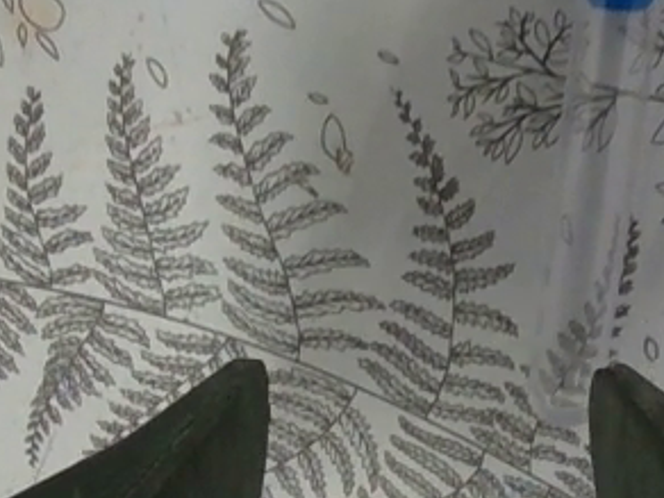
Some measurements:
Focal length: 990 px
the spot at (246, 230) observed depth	17.1 cm
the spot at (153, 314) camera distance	17.8 cm
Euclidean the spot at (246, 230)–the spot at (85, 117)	3.4 cm
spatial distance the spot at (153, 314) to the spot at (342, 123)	4.8 cm
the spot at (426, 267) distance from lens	16.6 cm
